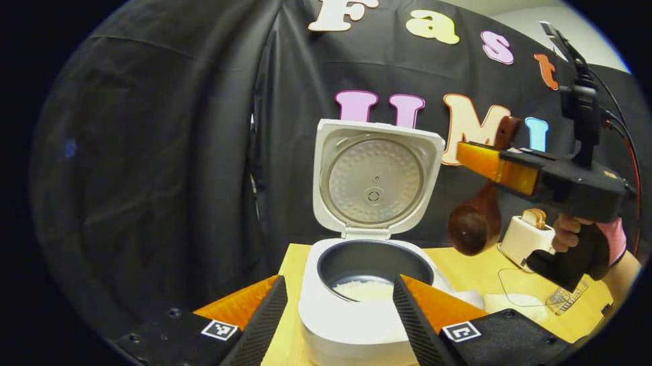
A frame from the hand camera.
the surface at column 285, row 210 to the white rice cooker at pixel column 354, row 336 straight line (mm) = 581
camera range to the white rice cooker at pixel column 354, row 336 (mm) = 148
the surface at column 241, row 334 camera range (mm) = 65
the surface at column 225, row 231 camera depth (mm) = 592
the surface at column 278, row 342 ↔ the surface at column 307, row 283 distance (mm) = 170
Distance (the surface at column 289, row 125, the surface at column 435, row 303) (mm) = 669
